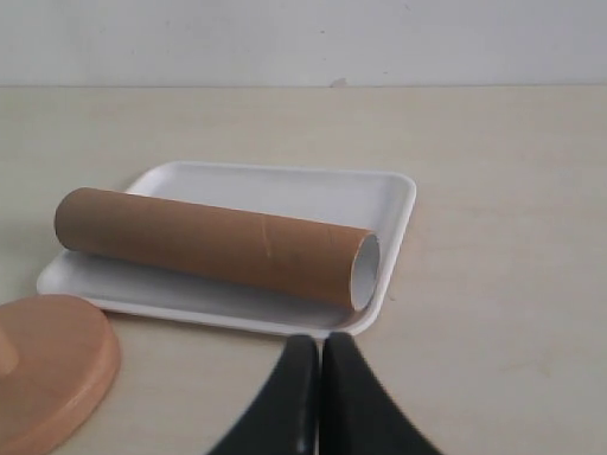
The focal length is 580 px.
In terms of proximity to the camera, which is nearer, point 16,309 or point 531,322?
point 531,322

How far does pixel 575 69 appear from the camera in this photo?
609 mm

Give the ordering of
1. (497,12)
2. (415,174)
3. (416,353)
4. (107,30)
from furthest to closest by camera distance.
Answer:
(107,30) → (497,12) → (415,174) → (416,353)

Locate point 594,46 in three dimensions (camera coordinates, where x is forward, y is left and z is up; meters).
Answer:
(0.589, -0.297, 0.185)

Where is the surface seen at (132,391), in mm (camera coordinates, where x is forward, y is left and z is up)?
(365, 104, -100)

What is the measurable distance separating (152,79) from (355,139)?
1.132 ft

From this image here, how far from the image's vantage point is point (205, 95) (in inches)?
29.92

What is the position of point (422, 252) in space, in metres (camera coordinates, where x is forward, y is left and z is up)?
(0.430, -0.088, -0.019)

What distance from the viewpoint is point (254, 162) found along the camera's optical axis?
587 millimetres

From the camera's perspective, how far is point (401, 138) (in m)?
0.583

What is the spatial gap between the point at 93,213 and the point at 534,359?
0.324m

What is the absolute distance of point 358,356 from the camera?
0.339 feet

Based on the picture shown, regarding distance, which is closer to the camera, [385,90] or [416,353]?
[416,353]

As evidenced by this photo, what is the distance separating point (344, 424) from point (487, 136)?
1.703 feet

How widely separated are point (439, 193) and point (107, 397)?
0.976 feet

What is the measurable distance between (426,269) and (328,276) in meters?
0.094

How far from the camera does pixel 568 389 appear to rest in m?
0.316

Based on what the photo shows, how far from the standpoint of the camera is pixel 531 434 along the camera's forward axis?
29.8 cm

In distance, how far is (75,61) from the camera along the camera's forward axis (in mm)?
823

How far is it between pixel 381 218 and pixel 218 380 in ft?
0.612

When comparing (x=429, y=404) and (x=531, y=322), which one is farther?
(x=531, y=322)

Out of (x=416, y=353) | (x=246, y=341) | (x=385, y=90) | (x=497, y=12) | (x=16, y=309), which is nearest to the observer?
(x=416, y=353)

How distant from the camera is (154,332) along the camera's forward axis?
1.330ft
